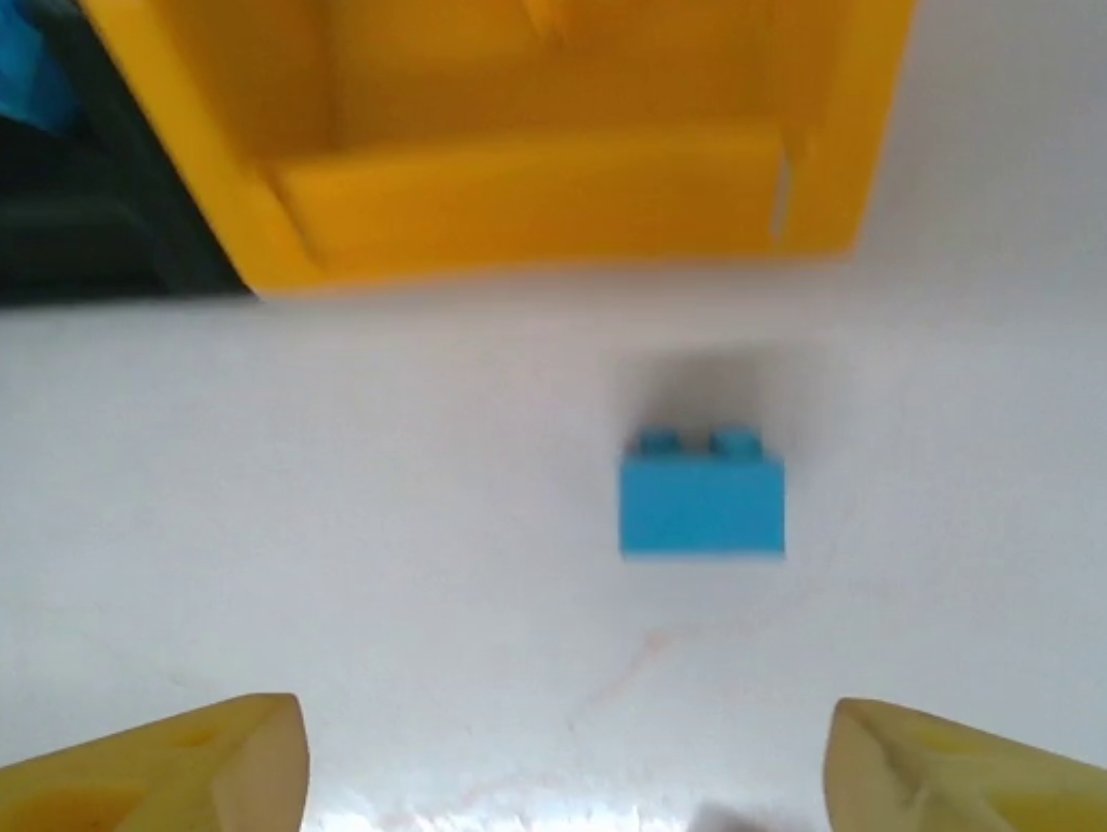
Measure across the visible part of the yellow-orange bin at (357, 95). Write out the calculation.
Physical span ≈ 12.1 cm
Opposite edges: (144, 110), (885, 110)
Span in pixels = 885 − 144 = 741 px
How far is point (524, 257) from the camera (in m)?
0.165
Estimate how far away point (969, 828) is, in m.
0.065
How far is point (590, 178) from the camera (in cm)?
15.1
